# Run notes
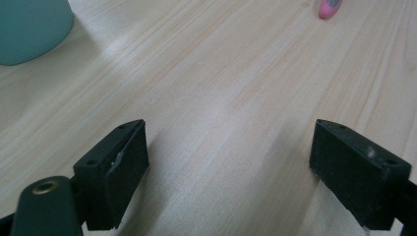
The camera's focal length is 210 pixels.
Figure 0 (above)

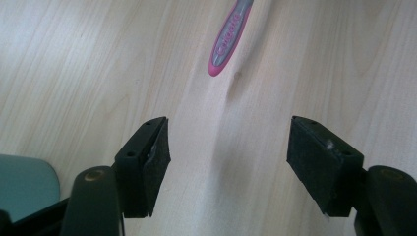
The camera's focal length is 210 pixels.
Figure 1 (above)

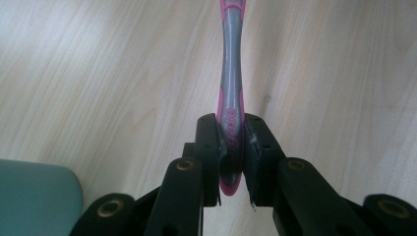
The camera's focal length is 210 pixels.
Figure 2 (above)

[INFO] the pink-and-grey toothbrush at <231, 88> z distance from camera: 86 mm
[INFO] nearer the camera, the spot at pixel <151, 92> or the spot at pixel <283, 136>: the spot at pixel <283, 136>
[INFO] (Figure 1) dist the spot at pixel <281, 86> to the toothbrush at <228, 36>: 57 mm
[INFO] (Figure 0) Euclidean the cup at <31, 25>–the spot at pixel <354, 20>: 213 mm
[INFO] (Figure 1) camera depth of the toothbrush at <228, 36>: 123 mm
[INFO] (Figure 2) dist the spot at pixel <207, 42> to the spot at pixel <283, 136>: 103 mm
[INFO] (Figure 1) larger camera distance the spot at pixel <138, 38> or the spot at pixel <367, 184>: the spot at pixel <138, 38>
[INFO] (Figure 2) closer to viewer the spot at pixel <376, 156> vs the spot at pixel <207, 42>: the spot at pixel <376, 156>
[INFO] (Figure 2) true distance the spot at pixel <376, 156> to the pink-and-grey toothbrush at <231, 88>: 126 mm
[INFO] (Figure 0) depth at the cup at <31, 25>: 121 mm
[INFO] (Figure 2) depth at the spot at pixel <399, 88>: 149 mm
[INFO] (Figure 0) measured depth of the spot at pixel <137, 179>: 82 mm
